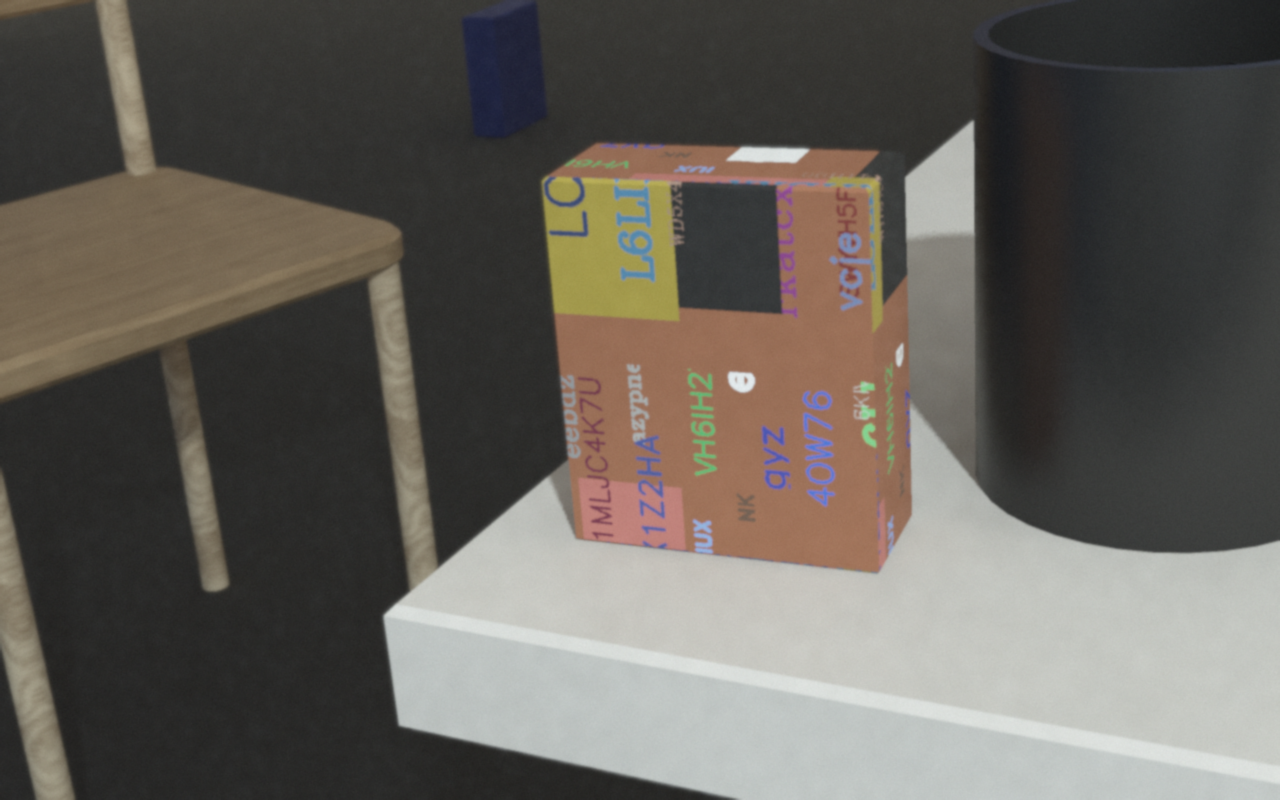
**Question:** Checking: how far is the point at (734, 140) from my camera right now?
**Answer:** 141.6 inches.

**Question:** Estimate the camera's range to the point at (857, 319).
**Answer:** 13.9 inches.

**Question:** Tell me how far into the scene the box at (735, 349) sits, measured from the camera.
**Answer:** 14.4 inches.

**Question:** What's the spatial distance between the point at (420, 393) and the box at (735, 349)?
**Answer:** 84.0 inches.

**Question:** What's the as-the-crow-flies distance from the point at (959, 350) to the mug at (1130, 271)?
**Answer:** 5.2 inches.

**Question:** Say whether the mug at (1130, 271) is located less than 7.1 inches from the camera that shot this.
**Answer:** Nope.

